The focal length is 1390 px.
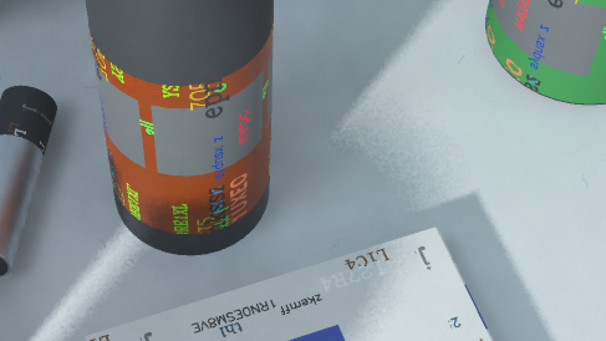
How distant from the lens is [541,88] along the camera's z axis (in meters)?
0.537

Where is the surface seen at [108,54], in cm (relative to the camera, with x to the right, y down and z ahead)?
(-5.8, -3.5, 41.8)

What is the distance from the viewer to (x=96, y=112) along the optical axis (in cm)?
53.4

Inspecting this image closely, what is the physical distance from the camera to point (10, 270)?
1.594 ft

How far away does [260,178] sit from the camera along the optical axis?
0.486 m

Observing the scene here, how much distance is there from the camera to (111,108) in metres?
0.444

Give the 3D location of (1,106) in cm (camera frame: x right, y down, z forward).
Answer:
(-11.0, -2.3, 51.1)

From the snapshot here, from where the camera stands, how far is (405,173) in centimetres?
52.3

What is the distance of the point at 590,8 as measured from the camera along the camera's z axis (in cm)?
49.2

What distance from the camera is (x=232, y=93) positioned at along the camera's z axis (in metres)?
0.428

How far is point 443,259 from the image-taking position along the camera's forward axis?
0.486m
